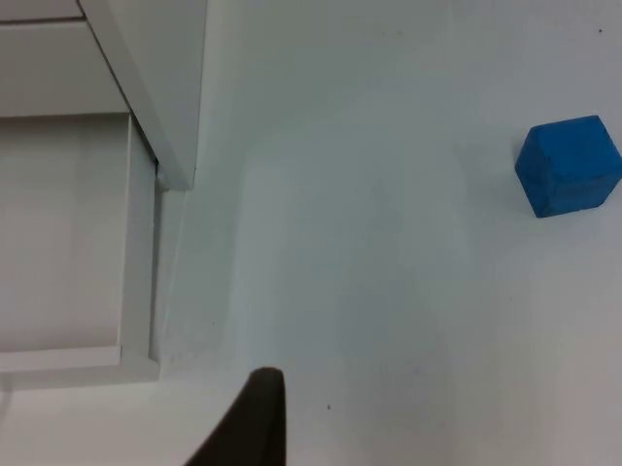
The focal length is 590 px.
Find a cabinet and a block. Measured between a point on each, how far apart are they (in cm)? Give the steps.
Cabinet: pixel (156, 79), depth ≈ 39.2 cm
Block: pixel (569, 165), depth ≈ 40.5 cm
Difference in the image plane ≈ 28.1 cm
Depth difference = 40.5 - 39.2 = 1.3 cm
Distance = √(difference in the image plane² + depth difference²) = √(28.1² + 1.3²) = 28.1 cm
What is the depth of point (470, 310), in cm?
41.6
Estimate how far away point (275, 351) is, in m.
0.411
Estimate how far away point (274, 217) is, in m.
0.459
